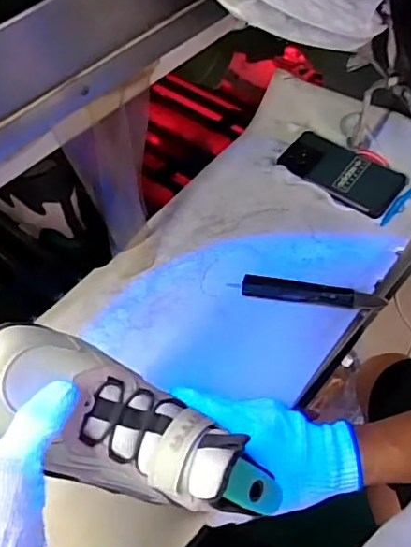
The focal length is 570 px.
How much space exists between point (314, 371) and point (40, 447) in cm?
33.1

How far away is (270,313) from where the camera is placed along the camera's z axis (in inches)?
26.26

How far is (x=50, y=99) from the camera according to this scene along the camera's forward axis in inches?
21.48

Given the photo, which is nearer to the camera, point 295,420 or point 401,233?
point 295,420

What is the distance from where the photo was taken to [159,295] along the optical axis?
0.688 m

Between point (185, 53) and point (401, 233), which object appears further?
point (401, 233)

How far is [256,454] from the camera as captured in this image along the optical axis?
48.8cm

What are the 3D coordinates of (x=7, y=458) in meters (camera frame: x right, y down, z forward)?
(-0.125, 0.118, 0.371)

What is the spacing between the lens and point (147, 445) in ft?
1.371

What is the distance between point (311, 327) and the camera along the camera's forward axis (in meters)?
0.650

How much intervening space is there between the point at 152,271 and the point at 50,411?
331 millimetres

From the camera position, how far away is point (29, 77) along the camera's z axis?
0.521 m

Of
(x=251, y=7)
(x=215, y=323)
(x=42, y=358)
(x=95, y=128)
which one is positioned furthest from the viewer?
(x=215, y=323)

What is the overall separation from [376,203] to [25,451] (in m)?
0.530

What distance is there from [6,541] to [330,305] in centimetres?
41.5

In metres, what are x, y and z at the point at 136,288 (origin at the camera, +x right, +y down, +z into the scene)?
(-0.084, 0.018, 0.695)

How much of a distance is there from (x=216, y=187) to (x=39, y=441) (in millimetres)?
473

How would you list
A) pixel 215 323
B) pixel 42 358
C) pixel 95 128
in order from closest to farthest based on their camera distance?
pixel 42 358, pixel 95 128, pixel 215 323

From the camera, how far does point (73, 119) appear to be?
57.7cm

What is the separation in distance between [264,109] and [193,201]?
193 mm

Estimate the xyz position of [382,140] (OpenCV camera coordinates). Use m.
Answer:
(0.243, -0.183, 0.760)

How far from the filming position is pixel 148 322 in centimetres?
67.1

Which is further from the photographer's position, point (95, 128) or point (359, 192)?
point (359, 192)
